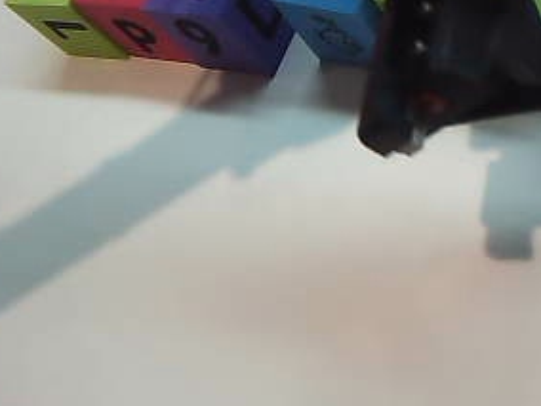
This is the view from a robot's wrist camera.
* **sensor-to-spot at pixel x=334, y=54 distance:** 16.0 inches
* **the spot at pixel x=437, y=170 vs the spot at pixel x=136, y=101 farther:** The spot at pixel x=136, y=101
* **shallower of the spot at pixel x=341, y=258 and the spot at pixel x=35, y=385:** The spot at pixel x=341, y=258
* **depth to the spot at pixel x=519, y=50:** 9.2 inches
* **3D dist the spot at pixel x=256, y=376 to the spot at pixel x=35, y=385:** 4.7 inches
